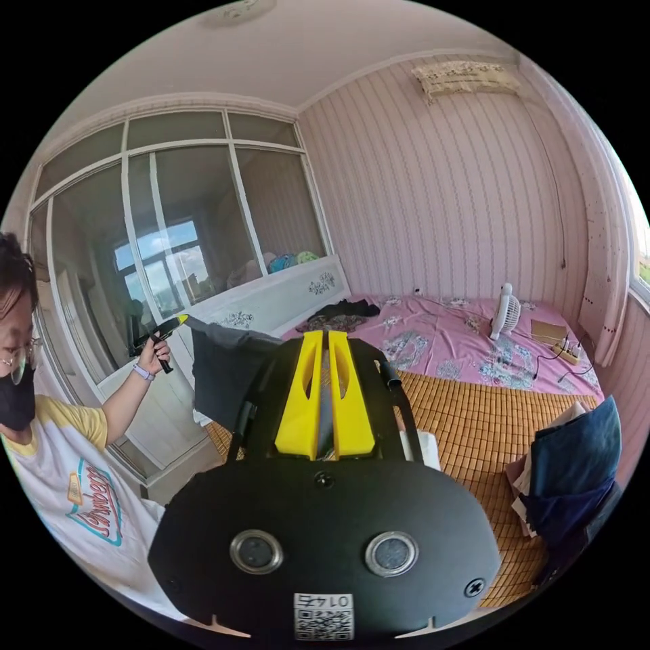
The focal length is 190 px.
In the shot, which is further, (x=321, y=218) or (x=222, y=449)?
(x=321, y=218)

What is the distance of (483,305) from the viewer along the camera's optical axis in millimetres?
1228

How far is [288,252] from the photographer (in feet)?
6.609

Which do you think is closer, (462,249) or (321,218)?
(462,249)

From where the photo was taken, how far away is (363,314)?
1.569 metres

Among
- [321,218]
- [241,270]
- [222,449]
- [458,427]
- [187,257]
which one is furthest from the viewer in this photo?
[321,218]

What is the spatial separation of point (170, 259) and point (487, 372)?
211.8 cm

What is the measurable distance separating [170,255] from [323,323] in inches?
53.82

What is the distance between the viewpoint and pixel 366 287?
2.092 metres

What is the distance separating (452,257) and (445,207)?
455 mm

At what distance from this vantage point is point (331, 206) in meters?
1.865

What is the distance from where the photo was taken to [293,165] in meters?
1.664

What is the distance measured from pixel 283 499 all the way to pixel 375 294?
7.059 feet

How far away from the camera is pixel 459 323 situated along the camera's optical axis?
3.602 ft

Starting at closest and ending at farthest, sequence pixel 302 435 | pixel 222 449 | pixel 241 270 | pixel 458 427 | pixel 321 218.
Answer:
pixel 302 435, pixel 458 427, pixel 222 449, pixel 241 270, pixel 321 218

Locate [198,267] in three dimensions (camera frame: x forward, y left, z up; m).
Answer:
(1.273, 1.029, 0.517)

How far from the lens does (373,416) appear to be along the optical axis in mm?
67

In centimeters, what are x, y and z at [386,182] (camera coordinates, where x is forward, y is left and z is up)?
(141.3, -58.1, 141.6)

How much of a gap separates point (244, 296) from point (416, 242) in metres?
1.596

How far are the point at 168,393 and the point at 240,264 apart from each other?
1.221 m

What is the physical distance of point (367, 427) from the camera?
6.3cm

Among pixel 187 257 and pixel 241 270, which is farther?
pixel 241 270

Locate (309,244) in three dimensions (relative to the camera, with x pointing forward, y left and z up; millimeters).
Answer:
(2077, 187, 1021)
